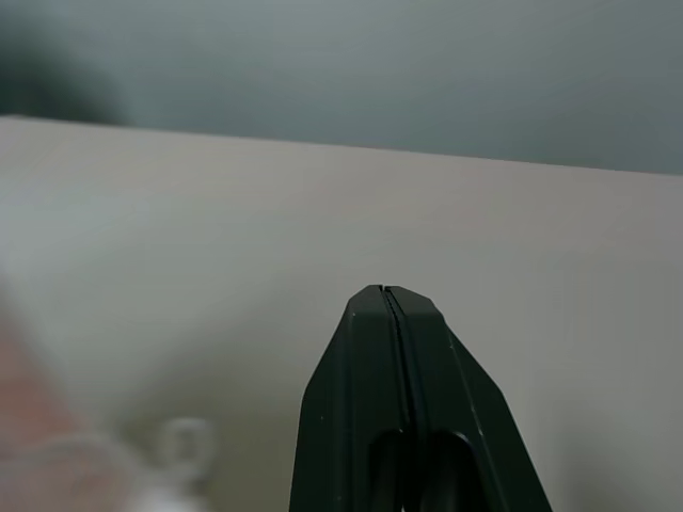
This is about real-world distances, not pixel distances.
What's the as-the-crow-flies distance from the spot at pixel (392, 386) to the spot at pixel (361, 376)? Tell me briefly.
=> 0.5 cm or so.
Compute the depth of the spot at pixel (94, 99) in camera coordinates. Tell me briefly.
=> Depth: 91.4 cm.
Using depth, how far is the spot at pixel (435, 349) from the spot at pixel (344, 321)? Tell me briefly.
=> About 1.6 cm, straight-line.
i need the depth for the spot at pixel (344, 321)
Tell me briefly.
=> Somewhere near 7.5 cm.
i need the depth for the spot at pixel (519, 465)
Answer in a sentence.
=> I'd estimate 5.6 cm.
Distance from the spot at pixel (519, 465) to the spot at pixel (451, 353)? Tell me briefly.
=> Approximately 1.8 cm.
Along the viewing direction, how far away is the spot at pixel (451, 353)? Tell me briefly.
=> Somewhere near 6.9 cm.
